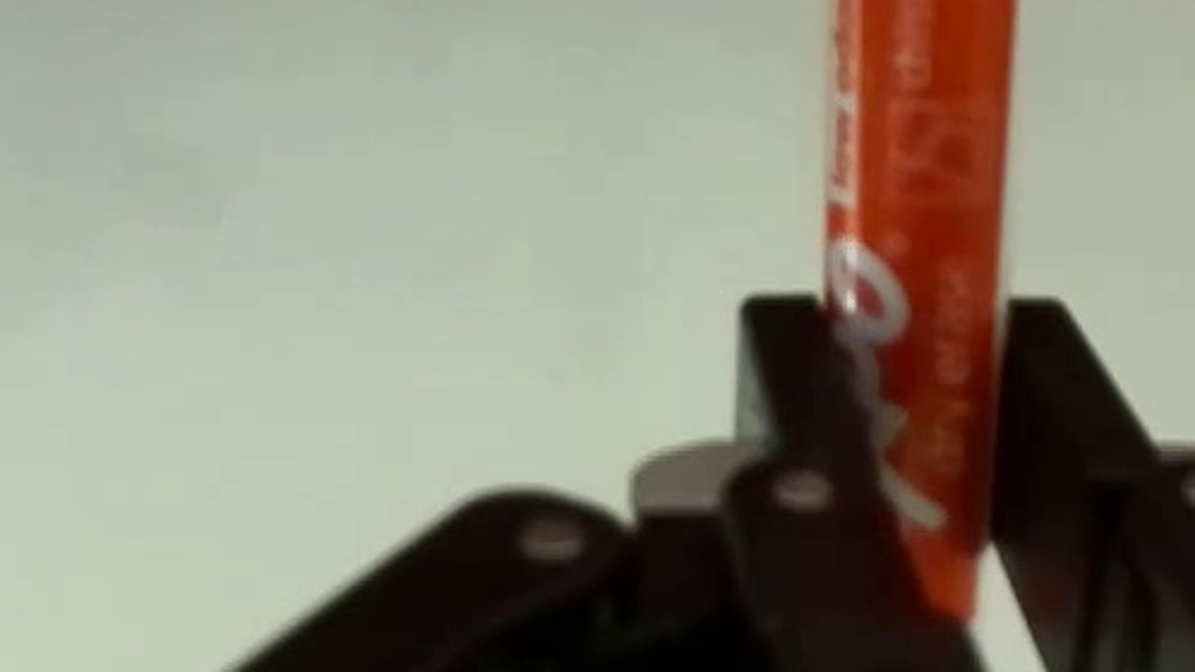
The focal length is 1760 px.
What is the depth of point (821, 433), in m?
0.14
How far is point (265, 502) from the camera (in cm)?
110.3
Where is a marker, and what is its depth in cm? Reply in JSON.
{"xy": [929, 97], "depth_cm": 14.7}
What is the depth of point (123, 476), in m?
1.10
